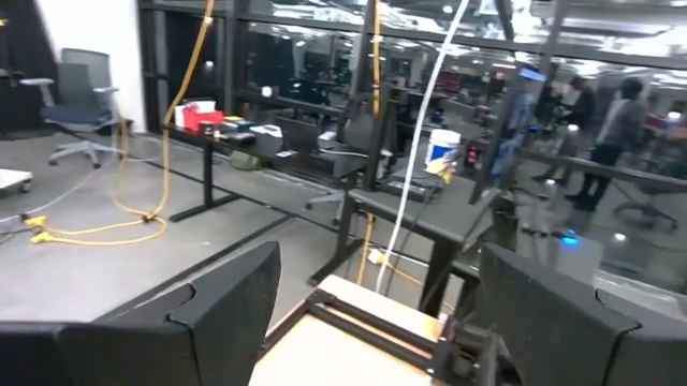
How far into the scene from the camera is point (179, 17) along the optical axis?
4273 millimetres

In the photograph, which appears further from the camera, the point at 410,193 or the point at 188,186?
the point at 188,186

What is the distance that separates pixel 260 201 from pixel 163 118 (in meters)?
2.446

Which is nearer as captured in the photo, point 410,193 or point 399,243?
point 410,193

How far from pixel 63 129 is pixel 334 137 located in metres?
3.547

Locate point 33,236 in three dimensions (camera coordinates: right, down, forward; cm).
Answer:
(-212.9, 27.1, 233.9)

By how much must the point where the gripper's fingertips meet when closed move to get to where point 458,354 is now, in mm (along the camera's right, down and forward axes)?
(218, 302, 592)

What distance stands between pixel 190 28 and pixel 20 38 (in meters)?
1.633

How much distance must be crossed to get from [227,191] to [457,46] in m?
2.647

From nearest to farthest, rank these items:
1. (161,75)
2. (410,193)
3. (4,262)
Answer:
(410,193), (4,262), (161,75)

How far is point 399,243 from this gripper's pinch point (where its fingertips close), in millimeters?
2863

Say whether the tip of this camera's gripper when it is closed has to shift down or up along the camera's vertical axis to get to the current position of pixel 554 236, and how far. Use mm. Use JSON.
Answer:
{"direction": "down", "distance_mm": 39}

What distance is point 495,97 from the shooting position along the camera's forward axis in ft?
10.670

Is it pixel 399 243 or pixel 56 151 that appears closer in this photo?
pixel 399 243

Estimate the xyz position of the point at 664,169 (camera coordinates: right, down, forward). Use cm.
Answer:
(268.1, -22.5, 289.6)

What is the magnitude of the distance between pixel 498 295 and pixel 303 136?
231.3 cm

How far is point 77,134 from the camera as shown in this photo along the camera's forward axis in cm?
424.2

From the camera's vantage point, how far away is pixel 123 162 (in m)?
3.773

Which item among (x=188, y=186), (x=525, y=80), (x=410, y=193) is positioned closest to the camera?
(x=525, y=80)

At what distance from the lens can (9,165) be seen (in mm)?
3287

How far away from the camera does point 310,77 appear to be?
3784mm

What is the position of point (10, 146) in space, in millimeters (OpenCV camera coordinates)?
(-3629, -543, 3712)

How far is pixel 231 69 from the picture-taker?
4036 millimetres

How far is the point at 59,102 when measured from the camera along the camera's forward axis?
3.551m

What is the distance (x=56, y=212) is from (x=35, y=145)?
6.143 ft

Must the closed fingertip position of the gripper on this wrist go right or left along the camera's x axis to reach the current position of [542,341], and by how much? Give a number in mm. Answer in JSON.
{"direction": "right", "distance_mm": 34}

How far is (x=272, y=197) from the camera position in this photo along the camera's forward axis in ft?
11.575
